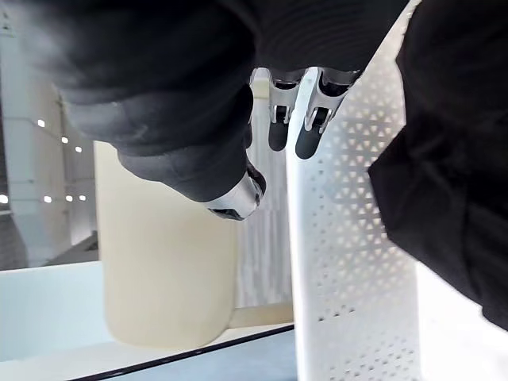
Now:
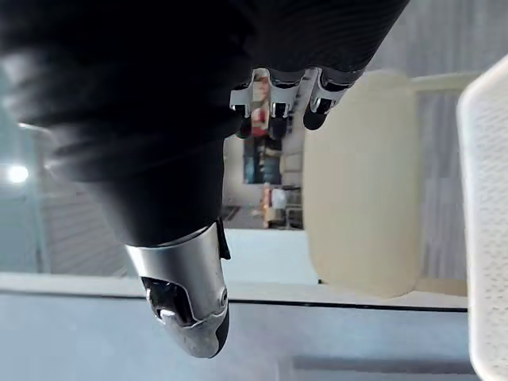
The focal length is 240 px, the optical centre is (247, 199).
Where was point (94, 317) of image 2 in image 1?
out of view
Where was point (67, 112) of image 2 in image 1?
on the gripper
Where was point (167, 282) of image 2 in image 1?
on the gripper
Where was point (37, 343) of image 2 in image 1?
out of view
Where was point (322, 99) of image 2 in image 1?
on the gripper
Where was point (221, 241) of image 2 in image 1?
on the gripper
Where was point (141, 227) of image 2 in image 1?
on the gripper
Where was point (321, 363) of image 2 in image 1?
out of view
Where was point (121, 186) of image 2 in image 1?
on the gripper
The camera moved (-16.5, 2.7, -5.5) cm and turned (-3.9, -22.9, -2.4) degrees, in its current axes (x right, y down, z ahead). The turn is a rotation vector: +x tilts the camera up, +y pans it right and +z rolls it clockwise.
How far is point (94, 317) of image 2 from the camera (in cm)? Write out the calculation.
In image 1: out of view, so can't triangulate
Estimated depth ~ 54.7 cm
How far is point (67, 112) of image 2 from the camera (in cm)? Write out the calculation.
In image 1: it moves with the camera, so can't triangulate
Estimated depth ~ 4.6 cm
